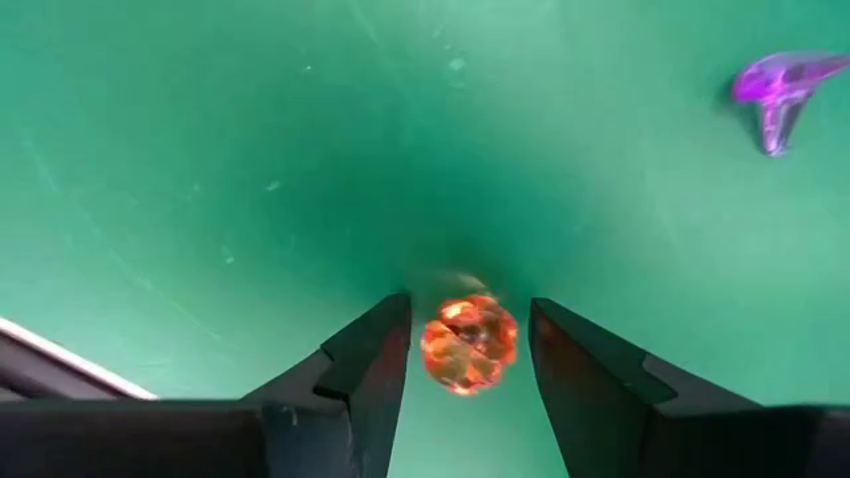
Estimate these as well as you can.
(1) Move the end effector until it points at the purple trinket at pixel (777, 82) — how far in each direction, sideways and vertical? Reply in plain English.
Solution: Aiming the tool tip at the purple trinket at pixel (777, 82) without moving forward requires 0.064 m to the right and 0.055 m up.
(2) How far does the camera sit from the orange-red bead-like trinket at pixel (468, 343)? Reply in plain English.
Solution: The distance between the lens and the orange-red bead-like trinket at pixel (468, 343) is 0.101 m.
